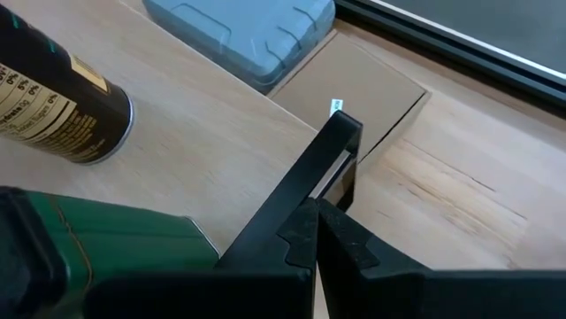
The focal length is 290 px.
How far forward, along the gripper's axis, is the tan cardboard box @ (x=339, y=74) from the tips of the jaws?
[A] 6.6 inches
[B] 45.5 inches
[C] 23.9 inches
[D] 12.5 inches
A

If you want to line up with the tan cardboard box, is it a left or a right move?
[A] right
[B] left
A

